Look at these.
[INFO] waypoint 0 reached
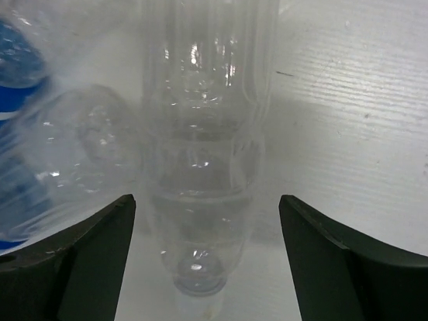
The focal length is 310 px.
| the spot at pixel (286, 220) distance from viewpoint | 14 cm. |
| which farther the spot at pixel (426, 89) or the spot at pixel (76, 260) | The spot at pixel (426, 89). |
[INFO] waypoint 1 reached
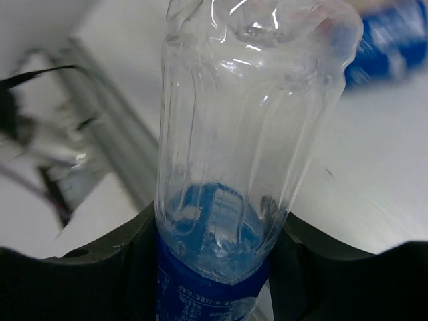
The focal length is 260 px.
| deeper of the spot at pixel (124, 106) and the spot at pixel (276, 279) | The spot at pixel (124, 106). |
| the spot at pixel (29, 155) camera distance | 36 cm. |
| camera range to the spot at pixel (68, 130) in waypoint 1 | 43 cm. |
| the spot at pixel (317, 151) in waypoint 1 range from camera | 27 cm. |
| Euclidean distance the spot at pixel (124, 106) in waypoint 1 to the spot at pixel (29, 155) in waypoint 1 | 15 cm. |
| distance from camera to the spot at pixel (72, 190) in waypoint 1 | 41 cm. |
